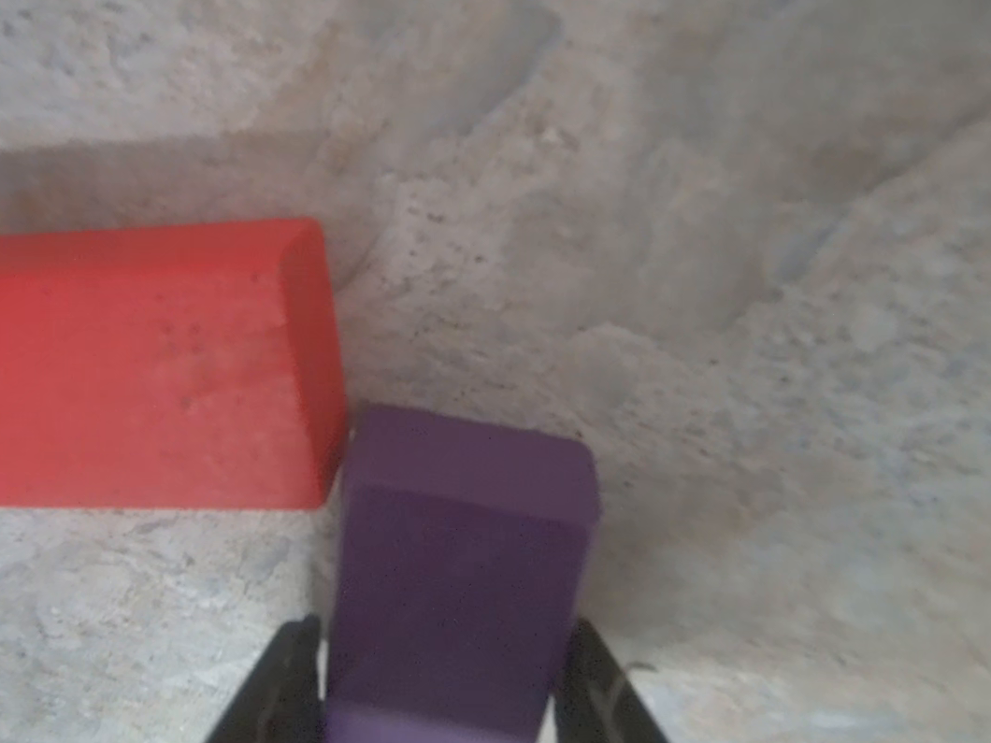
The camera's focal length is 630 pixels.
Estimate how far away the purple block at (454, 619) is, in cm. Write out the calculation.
Actual size ≈ 2.9 cm
Edge pixels: (335, 609), (571, 629)
Size in pixels = √((571 - 335)² + (629 - 609)²) = 237 px
Depth = focal length × actual size / size in pixels = 630 × 2.9 / 237 = 7.7 cm
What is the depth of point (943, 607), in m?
0.09
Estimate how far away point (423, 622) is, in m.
0.08
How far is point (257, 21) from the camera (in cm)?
7.2
